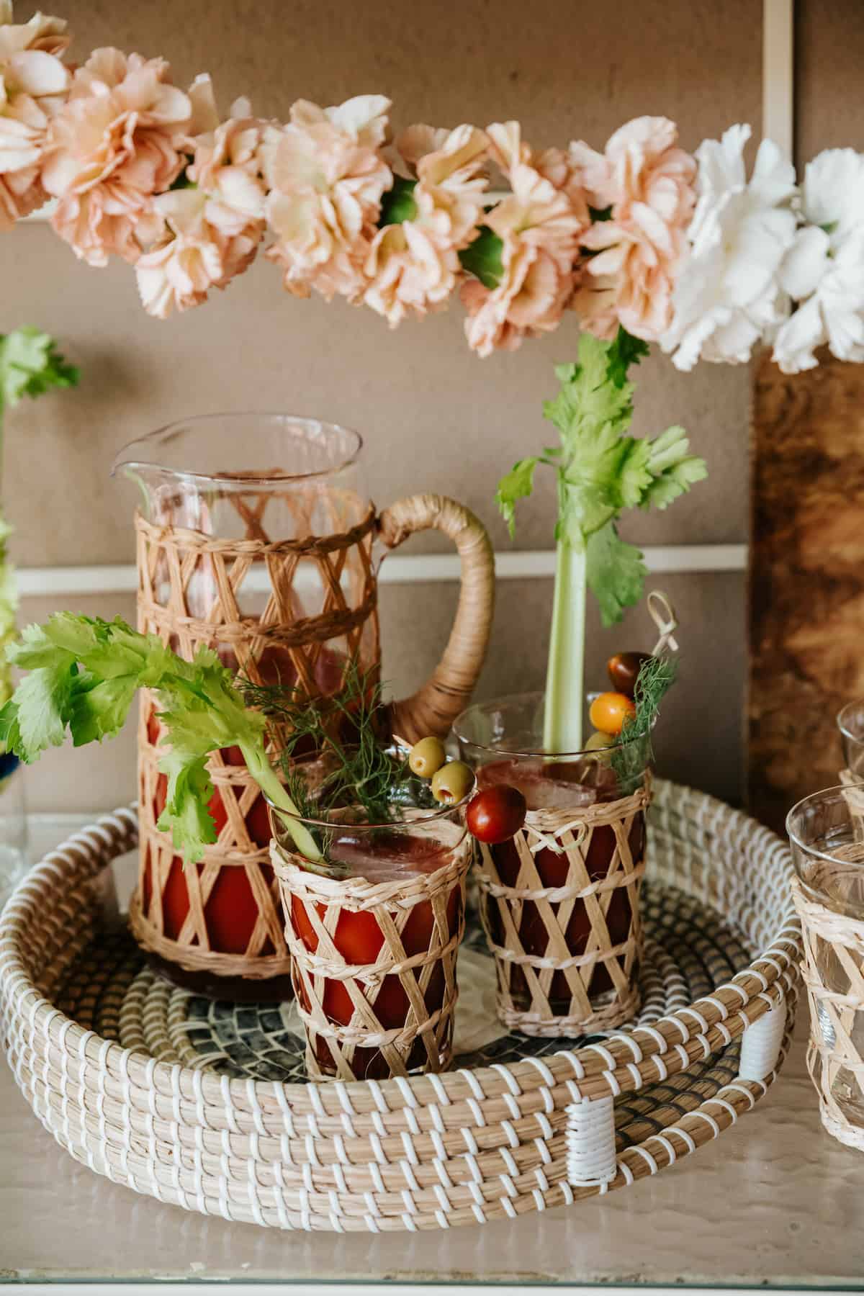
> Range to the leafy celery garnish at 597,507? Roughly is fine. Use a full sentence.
The z-distance from the camera to the leafy celery garnish at 597,507 is 28 in.
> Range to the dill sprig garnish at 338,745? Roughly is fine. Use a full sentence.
The z-distance from the camera to the dill sprig garnish at 338,745 is 28 in.
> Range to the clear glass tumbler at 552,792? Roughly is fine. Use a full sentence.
The z-distance from the camera to the clear glass tumbler at 552,792 is 27 in.
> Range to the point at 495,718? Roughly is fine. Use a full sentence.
The z-distance from the camera to the point at 495,718 is 30 in.
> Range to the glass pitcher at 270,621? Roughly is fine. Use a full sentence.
The z-distance from the camera to the glass pitcher at 270,621 is 28 in.
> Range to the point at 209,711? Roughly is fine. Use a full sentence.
The z-distance from the camera to the point at 209,711 is 25 in.
